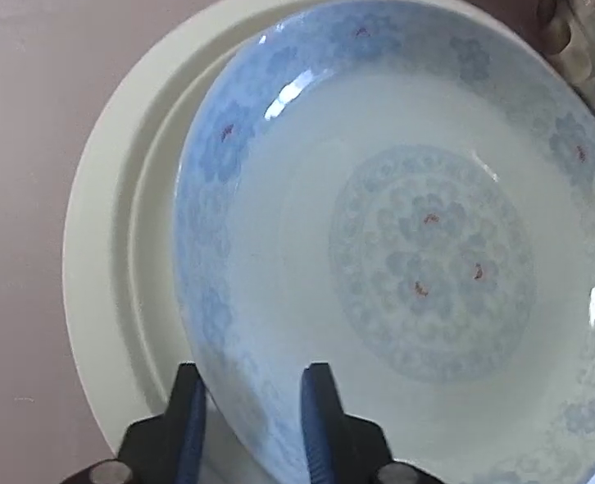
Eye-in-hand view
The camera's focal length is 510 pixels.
> What's the z-distance of the blue plate near <413, 263> from the camera? [cm] Number only.
16.3
> From the camera, how far is the point at <476, 116>? [cm] Number only.
18.5
> Next, the distance between the point at <476, 116> and the blue plate near <413, 263>. [cm] Number only.
6.9
> How far back from the lens is the point at <330, 481>? [cm] Number only.
7.9
> closer one? the point at <120, 272> / the point at <555, 303>
point at <120, 272>
> Checking: how far is the point at <8, 184> from my camera right now? [cm] Number only.
14.3
> The point at <499, 96> is how far from the camera? [cm] Number only.
18.4
